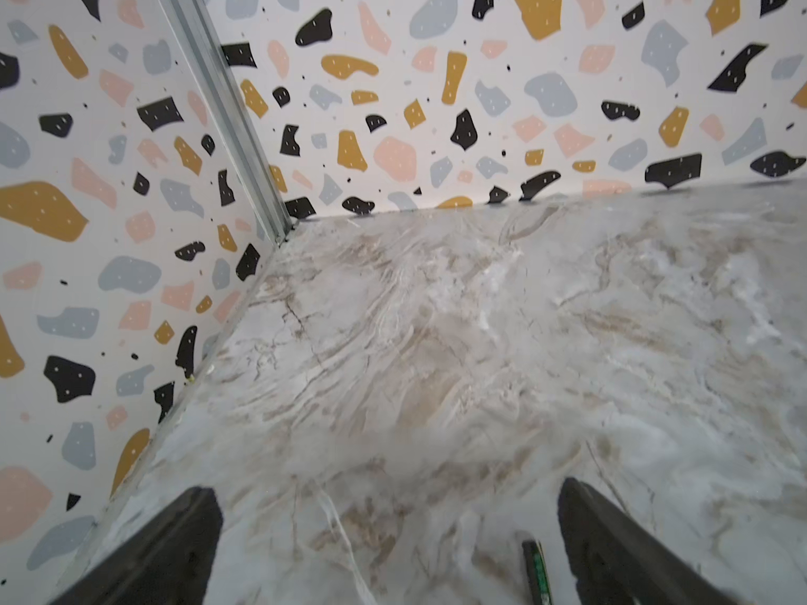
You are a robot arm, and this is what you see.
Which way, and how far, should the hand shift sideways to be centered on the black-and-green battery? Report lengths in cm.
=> 7.8 right
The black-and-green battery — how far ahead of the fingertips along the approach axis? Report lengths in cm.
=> 5.6
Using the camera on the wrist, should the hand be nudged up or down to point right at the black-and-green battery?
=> down
